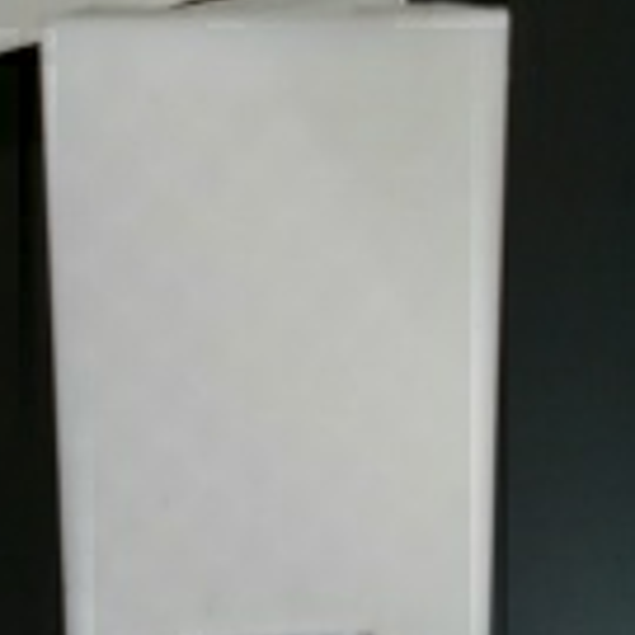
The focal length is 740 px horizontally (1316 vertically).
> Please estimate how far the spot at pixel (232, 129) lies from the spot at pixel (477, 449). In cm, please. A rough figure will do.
Somewhere around 4 cm.
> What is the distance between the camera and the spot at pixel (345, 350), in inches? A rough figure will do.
The depth is 4 in.
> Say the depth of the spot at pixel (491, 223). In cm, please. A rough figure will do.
I'd say 9 cm.
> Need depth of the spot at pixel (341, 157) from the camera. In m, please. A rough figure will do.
It's roughly 0.09 m from the lens.
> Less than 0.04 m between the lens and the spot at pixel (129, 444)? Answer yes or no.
no
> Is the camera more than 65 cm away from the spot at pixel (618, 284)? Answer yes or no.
no
